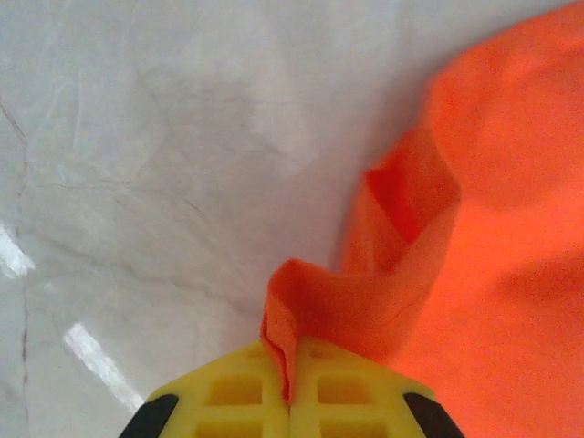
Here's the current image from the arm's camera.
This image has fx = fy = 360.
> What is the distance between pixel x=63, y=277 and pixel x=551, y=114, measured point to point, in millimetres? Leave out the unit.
157
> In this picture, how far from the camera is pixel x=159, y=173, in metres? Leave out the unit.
0.100
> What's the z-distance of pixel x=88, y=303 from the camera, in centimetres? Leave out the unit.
10.5
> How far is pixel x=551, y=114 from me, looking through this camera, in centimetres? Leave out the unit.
11.3
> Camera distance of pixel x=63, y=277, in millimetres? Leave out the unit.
102
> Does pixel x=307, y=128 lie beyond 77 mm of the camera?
Yes
